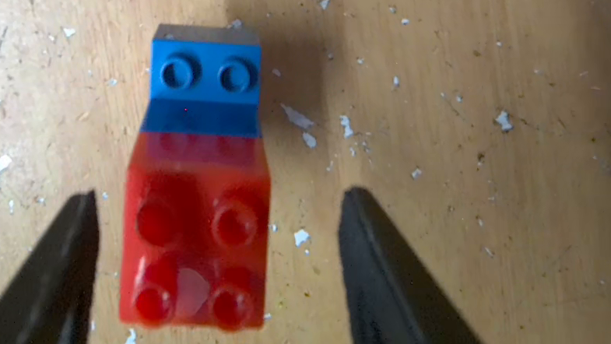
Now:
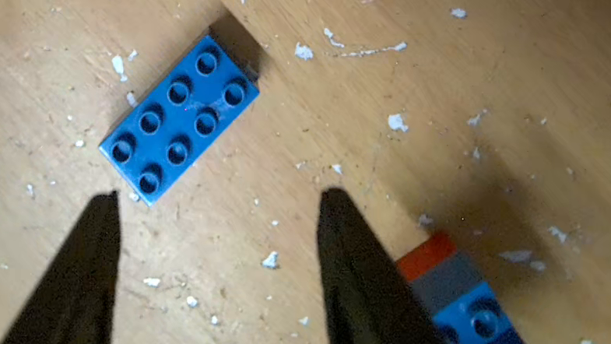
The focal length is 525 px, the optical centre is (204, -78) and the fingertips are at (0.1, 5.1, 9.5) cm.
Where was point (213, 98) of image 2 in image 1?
out of view
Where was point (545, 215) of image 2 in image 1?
[346, 102]
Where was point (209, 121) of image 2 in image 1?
out of view
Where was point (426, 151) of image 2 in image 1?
out of view
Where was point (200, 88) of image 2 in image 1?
out of view
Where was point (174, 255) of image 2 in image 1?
out of view
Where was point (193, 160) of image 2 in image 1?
out of view
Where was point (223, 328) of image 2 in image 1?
out of view
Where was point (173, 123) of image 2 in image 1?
out of view
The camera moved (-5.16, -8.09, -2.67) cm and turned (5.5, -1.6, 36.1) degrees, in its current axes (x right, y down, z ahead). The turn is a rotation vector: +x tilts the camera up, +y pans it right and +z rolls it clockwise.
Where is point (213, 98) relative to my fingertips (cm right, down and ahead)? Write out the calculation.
In image 1: out of view, so can't triangulate
Depth by eye ≈ 21.4 cm
Right of the camera ≈ 0.4 cm
Down from the camera ≈ 6.7 cm
From the fingertips = (right, down, depth) - fingertips = (0.4, 6.7, 21.4) - (0.1, 5.1, 9.5) = (0.3, 1.6, 11.9) cm
If I closed now, would that point be between the fingertips? no
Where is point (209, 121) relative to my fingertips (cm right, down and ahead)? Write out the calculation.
In image 1: out of view, so can't triangulate
Depth by eye ≈ 21.3 cm
Right of the camera ≈ 0.2 cm
Down from the camera ≈ 7.5 cm
From the fingertips = (right, down, depth) - fingertips = (0.2, 7.5, 21.3) - (0.1, 5.1, 9.5) = (0.1, 2.4, 11.8) cm
If I closed now, would that point be between the fingertips? no
